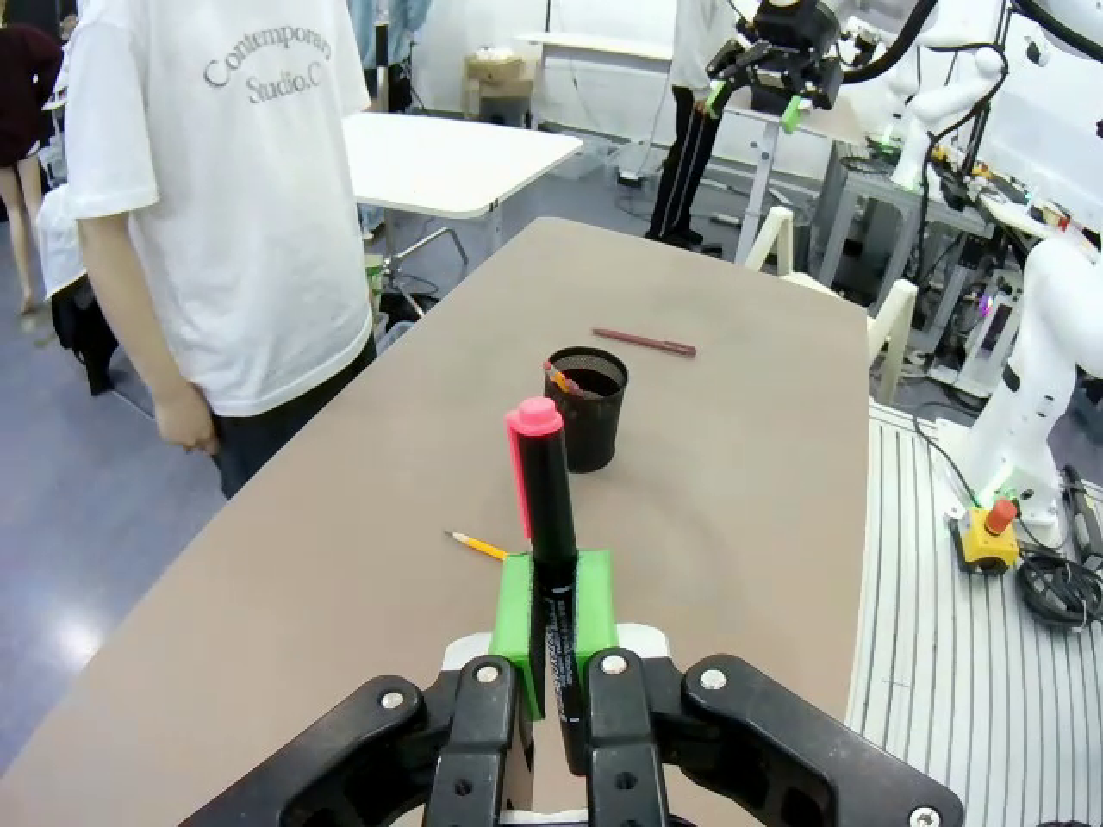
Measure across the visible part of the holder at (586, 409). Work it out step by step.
Real span ≈ 12.8 cm
Edges: (585, 347), (585, 472)
Apparent span = 472 - 347 = 125 px
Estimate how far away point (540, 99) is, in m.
4.106
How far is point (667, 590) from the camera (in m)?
0.540
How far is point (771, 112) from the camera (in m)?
2.145
